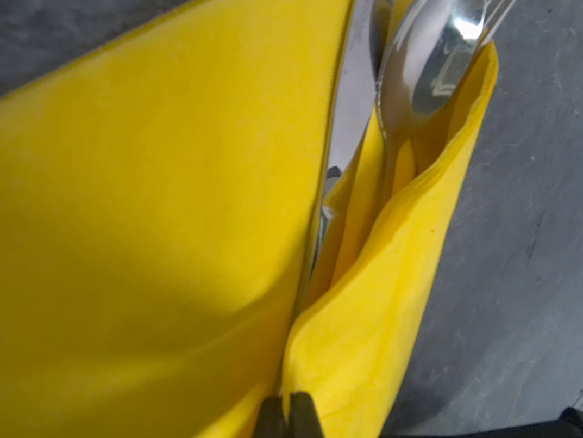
> Which side of the frame, left or right, is free of the napkin at column 89, row 227?
right
> Which side edge of the image, right or left, would the napkin at column 89, row 227 reach if pushed sideways along the longest route out?
right
